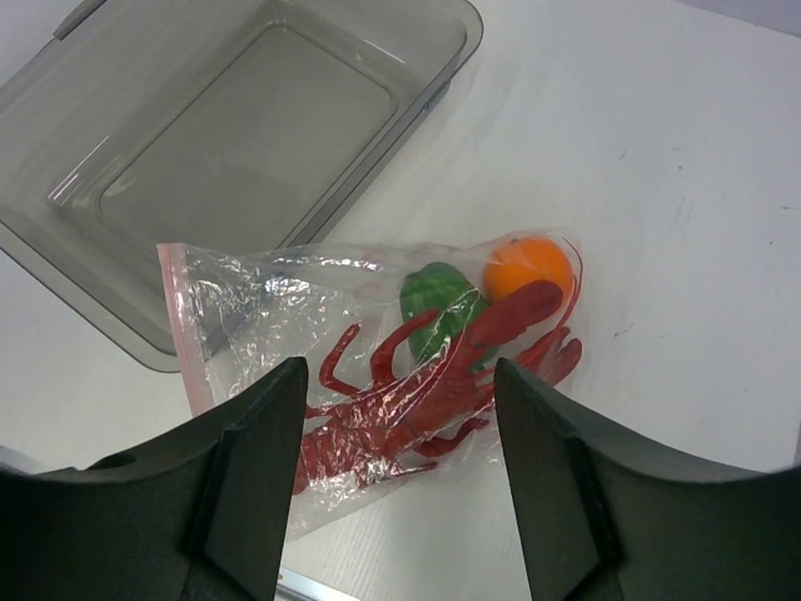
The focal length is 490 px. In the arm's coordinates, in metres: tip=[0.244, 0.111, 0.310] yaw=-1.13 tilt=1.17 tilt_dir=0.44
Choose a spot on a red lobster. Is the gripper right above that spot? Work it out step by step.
Red lobster: at (393, 418)
Where the gripper would land: (405, 420)
Error right in the image ≈ -0.008 m
Error up in the image ≈ 0.002 m
Image right, in the arm's axes = (cos(yaw), sin(yaw)) = (cos(-1.13), sin(-1.13)) = (0.427, -0.904)
Image up, in the arm's axes = (-sin(yaw), cos(yaw)) = (0.904, 0.427)
Move = error right × image right + error up × image up = -0.008 × (0.427, -0.904) + 0.002 × (0.904, 0.427) = (-0.002, 0.008) m
New position = tip + move = (0.244, 0.111) + (-0.002, 0.008) = (0.242, 0.119) m
Distance to move = √((-0.002)² + 0.008²) = 0.008 m
Lined up (within 0.02 m)? 0.008 < 0.02, so yes
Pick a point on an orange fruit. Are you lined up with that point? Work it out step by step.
Orange fruit: at (523, 262)
Where the gripper would land: (405, 420)
Error right in the image ≈ 0.096 m
Error up in the image ≈ 0.124 m
Image right, in the arm's axes = (cos(yaw), sin(yaw)) = (cos(-1.13), sin(-1.13)) = (0.427, -0.904)
Image up, in the arm's axes = (-sin(yaw), cos(yaw)) = (0.904, 0.427)
Move = error right × image right + error up × image up = 0.096 × (0.427, -0.904) + 0.124 × (0.904, 0.427) = (0.153, -0.034) m
New position = tip + move = (0.244, 0.111) + (0.153, -0.034) = (0.397, 0.077) m
Distance to move = √(0.153² + (-0.034)²) = 0.157 m
Lined up (within 0.02 m)? 0.157 ≥ 0.02, so no
